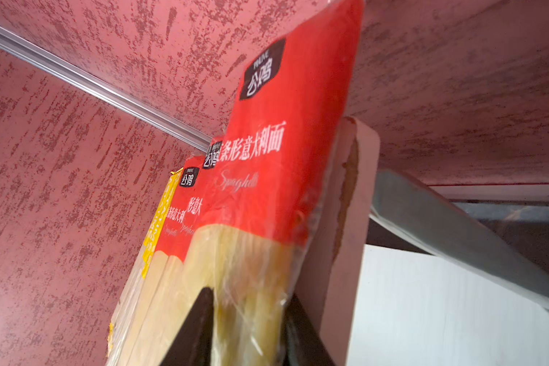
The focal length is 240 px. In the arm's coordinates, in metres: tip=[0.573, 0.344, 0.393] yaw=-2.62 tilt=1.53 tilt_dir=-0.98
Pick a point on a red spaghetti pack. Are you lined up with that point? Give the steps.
Red spaghetti pack: pixel (278, 131)
Spot straight below the gripper: (238, 301)
Gap right in the image ~ 0.053 m
Gap up in the image ~ 0.033 m
Image right, in the arm's axes = (cos(yaw), sin(yaw)) = (cos(-2.62), sin(-2.62)) = (-0.867, -0.498)
Image up, in the arm's axes = (-sin(yaw), cos(yaw)) = (0.498, -0.867)
Move = gap right * image right + gap up * image up = 0.053 * (-0.867, -0.498) + 0.033 * (0.498, -0.867) = (-0.030, -0.055) m
Goal = tip + move = (0.573, 0.344) + (-0.030, -0.055) = (0.543, 0.289) m
Distance to move = sqrt((-0.030)**2 + (-0.055)**2) = 0.063 m
Lined up (within 0.02 m)? 0.063 >= 0.02, so no
